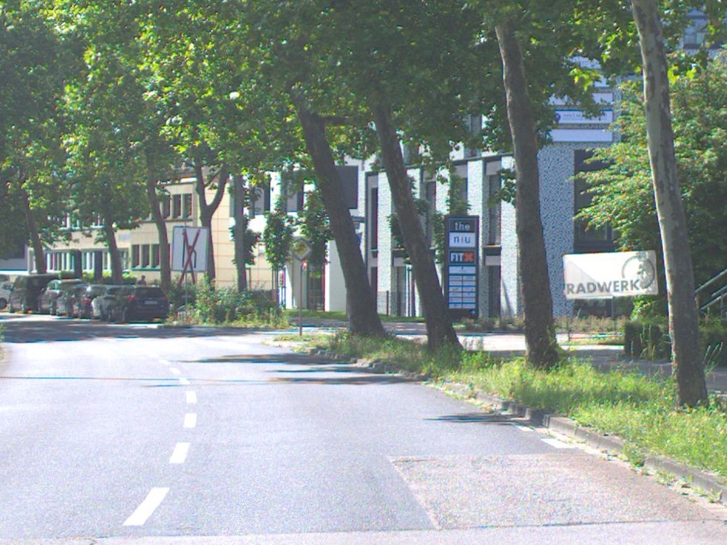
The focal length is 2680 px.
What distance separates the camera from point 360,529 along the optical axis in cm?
1568

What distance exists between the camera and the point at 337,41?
55371 mm

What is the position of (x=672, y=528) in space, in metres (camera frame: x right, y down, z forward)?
(1.78, 1.47, 15.38)

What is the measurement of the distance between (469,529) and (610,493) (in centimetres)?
253

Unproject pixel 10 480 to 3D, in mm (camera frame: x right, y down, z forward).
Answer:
(-2633, 1545, 20132)

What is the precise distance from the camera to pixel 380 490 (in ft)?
61.3

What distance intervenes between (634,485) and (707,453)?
1.47 metres

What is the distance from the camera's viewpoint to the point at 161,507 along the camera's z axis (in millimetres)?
17438

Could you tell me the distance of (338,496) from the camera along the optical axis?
59.8ft

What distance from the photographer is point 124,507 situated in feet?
56.7

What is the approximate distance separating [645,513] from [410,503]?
1819 mm

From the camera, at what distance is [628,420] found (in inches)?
989

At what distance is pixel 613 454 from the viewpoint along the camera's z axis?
22.7 metres

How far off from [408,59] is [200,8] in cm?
523

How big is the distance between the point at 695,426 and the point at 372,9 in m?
26.6

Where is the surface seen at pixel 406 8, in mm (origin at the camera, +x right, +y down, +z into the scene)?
(753, -4550, 46687)

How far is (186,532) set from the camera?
15776 mm
